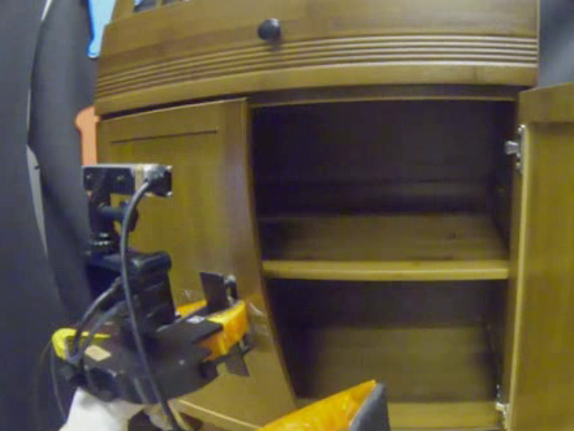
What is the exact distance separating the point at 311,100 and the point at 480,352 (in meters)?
0.591

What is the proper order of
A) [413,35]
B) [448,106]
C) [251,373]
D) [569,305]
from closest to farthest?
[569,305], [413,35], [251,373], [448,106]

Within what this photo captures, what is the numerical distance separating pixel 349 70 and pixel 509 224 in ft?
0.877

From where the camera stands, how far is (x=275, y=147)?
843 millimetres

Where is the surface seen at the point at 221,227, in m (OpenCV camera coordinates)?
(-0.072, 0.013, 0.446)

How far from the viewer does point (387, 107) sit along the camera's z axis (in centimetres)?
75.4

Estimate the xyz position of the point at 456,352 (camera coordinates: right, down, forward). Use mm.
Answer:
(300, 297, 694)

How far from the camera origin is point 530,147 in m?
0.332

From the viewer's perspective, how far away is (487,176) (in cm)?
71.4

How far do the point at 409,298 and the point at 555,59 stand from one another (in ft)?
2.410

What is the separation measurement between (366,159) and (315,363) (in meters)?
0.453

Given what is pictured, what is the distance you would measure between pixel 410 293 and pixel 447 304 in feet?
0.266

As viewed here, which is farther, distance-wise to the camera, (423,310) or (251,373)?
(423,310)

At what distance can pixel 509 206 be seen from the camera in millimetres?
422

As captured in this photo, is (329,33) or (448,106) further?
(448,106)

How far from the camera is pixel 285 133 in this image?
2.723 feet

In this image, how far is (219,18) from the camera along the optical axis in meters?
0.450

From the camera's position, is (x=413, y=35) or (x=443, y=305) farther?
(x=443, y=305)

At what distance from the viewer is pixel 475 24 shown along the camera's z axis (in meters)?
0.353

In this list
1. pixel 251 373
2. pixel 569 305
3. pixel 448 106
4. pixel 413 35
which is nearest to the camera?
pixel 569 305

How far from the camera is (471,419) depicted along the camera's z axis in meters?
0.504

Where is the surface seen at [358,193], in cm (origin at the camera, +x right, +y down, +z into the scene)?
(14.2, -4.9, 81.1)

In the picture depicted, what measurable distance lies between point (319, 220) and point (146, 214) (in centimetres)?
32.3
